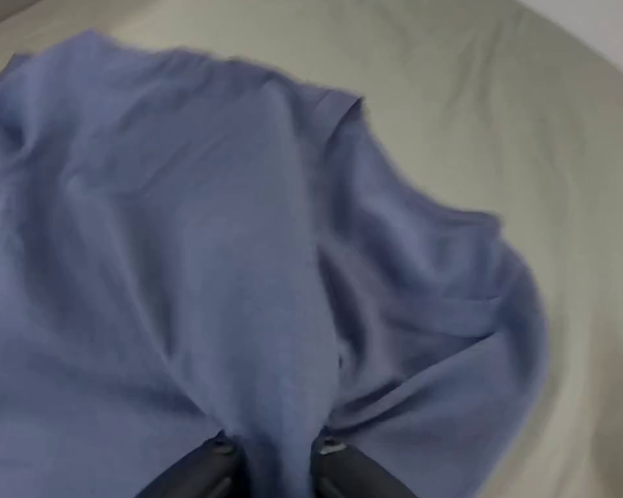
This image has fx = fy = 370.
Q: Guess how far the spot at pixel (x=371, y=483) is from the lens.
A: 6.9 cm
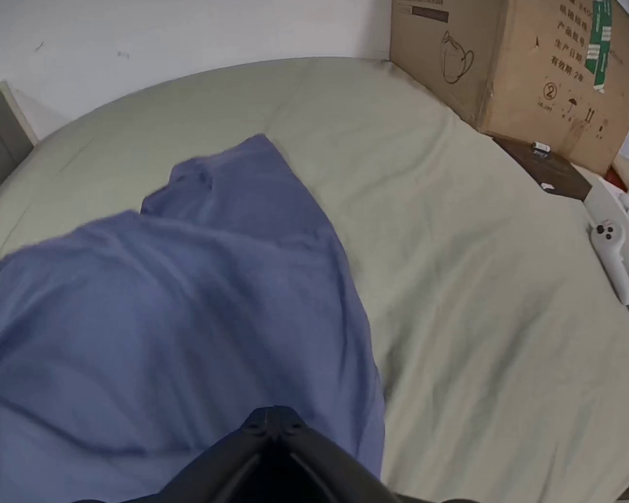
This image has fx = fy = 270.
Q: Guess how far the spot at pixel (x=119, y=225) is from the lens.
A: 26.8 cm
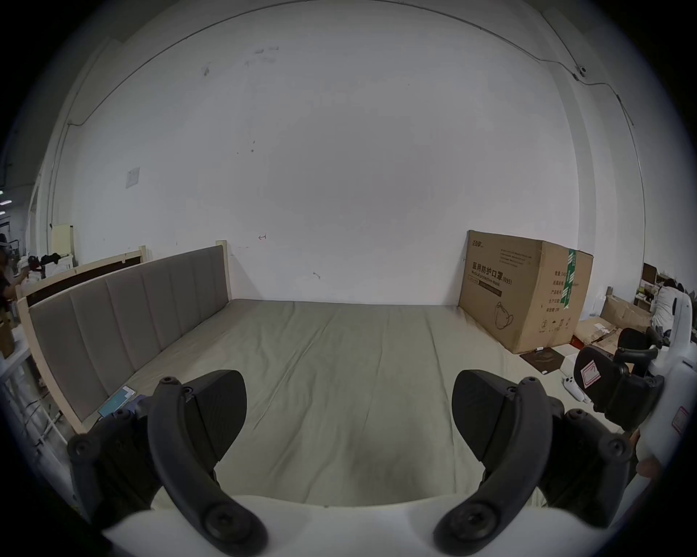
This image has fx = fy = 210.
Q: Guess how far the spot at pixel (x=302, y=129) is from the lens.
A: 97.9 cm
